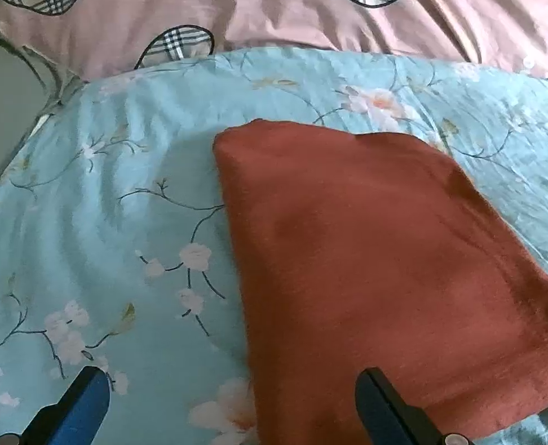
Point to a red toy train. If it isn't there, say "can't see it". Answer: can't see it
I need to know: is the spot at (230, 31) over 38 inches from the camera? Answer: no
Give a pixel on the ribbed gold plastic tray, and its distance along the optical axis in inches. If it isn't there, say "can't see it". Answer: can't see it
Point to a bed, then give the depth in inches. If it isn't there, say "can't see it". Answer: (136, 247), 11 inches
